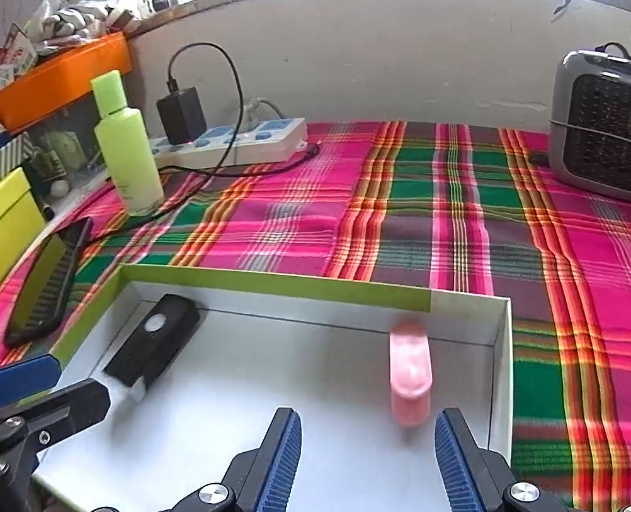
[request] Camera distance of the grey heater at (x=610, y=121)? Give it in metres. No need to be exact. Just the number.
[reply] 0.24
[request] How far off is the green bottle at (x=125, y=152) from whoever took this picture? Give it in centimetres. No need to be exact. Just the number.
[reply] 34
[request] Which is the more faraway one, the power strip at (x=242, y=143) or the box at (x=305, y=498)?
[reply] power strip
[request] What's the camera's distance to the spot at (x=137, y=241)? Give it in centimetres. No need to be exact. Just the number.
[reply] 34
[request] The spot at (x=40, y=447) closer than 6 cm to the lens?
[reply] No
